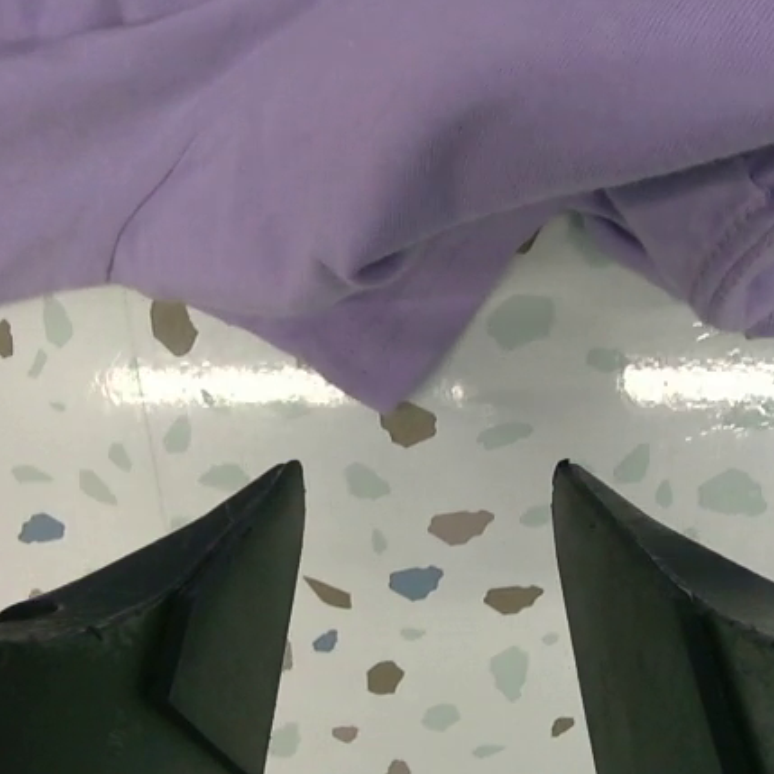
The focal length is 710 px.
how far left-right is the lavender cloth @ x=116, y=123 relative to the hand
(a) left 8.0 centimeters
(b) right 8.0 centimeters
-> a
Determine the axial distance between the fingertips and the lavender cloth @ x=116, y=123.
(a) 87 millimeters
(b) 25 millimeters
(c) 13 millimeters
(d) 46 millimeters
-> a
